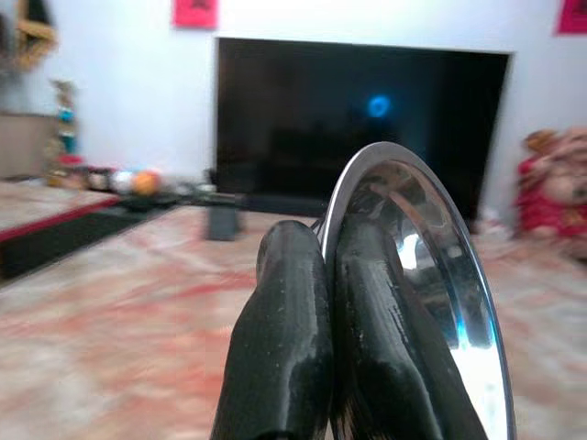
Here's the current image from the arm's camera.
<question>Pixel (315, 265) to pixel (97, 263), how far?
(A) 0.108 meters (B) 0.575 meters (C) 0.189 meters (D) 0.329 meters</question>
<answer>B</answer>
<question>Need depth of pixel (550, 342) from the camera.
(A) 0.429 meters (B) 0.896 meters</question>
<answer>A</answer>
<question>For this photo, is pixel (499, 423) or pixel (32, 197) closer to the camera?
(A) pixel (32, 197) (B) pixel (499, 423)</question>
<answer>B</answer>
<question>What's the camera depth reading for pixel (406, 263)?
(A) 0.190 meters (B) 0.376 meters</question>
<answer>A</answer>
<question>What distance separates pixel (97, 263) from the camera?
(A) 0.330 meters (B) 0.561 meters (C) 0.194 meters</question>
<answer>B</answer>
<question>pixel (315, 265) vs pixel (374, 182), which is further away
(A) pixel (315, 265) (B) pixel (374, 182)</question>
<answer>B</answer>
